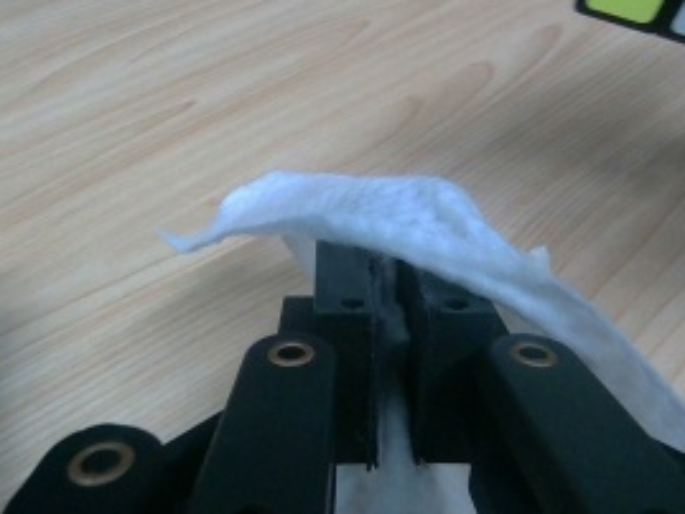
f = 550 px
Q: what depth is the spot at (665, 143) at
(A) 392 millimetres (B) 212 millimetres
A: B
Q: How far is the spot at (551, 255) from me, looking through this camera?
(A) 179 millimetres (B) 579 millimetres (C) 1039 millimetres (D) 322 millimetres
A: A
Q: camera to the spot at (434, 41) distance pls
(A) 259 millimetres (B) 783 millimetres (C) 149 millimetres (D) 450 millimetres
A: A
